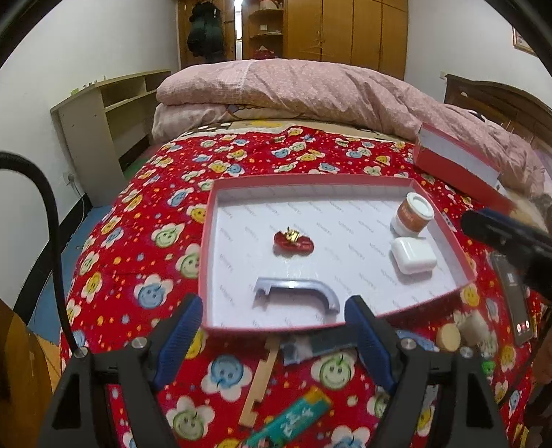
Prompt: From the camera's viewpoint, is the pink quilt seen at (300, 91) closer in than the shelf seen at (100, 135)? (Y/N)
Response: Y

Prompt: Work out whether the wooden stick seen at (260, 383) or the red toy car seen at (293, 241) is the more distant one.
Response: the red toy car

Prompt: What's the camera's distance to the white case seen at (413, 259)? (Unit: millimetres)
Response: roughly 197 mm

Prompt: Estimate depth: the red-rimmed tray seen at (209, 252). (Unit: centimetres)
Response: roughly 20 cm

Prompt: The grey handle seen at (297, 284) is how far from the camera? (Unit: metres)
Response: roughly 0.18 m

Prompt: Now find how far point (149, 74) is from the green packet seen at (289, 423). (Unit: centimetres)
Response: roughly 185 cm

